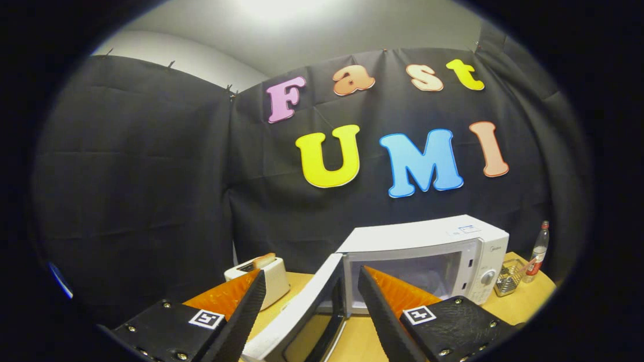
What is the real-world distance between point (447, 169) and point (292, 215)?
2.394ft

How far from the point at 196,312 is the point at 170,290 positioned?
89.0 cm

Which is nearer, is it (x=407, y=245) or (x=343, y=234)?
(x=407, y=245)

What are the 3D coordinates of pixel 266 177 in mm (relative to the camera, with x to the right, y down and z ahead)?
(-281, -23, 934)

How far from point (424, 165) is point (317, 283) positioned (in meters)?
0.681

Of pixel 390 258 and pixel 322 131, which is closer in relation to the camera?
pixel 390 258

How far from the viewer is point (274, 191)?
90.8 cm

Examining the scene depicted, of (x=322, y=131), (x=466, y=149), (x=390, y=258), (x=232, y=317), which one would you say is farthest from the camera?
(x=322, y=131)

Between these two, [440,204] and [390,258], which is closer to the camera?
[390,258]

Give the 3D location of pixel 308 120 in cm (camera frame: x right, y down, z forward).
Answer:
(-6.8, -36.0, 93.9)

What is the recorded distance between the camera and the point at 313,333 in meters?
0.187

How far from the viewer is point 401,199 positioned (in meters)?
0.733

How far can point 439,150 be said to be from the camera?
27.51 inches

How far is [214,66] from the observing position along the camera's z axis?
135.7 cm

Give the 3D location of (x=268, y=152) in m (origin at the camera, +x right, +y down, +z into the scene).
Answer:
(-0.279, -0.176, 0.966)

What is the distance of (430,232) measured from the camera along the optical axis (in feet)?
1.314

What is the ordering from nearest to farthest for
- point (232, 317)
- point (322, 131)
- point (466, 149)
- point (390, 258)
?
point (232, 317)
point (390, 258)
point (466, 149)
point (322, 131)

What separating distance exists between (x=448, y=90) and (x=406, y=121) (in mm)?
362

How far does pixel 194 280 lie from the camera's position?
629 mm

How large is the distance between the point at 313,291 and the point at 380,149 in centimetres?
70.7

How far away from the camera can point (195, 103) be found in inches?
33.09

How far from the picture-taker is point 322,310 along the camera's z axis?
23.2 centimetres

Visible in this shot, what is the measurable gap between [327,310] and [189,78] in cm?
141.6
